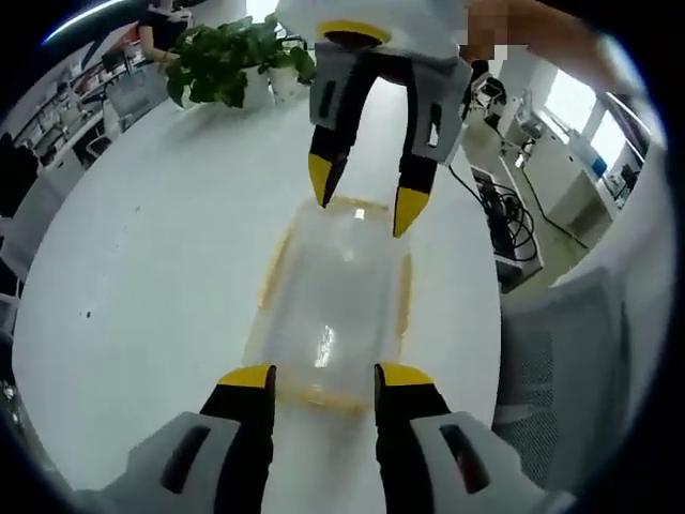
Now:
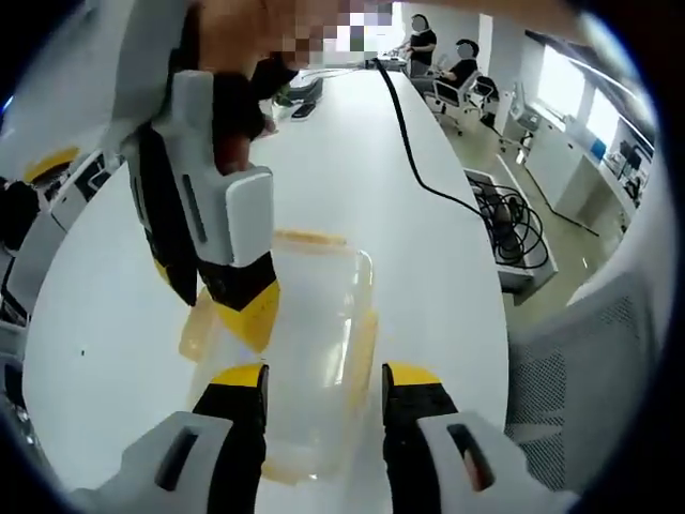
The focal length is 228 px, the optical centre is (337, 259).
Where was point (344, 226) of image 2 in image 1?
[370, 200]
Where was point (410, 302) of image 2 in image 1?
[426, 269]
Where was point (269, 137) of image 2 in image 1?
[293, 112]
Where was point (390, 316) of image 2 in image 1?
[410, 278]
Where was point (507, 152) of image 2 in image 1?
[508, 155]
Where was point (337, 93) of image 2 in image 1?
hidden
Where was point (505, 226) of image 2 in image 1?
[500, 221]
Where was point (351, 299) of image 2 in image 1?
[379, 261]
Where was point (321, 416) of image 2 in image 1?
[354, 361]
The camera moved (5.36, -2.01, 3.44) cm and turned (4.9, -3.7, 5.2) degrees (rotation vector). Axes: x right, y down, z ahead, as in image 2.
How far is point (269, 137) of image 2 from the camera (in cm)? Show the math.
In image 1: (293, 112)
Lens distortion: too large to triangulate
Depth by eye ≈ 45.6 cm
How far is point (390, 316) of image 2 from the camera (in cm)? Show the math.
In image 1: (410, 278)
Lens distortion: small
With the camera's turn undone = (410, 278) rotated by (-4.9, 3.7, -5.2) degrees = (430, 291)
Parallax in x = 430 - 390 = 40 px
Pixels from centre = 430 - 337 = 93 px
Depth = (focal length * move right - pixels from centre * move ahead) / parallax = (228 * 5.36 - 93 * 3.44) / 40 = (1222.08 - 319.92) / 40 = 902.16 / 40 = 22.6 cm
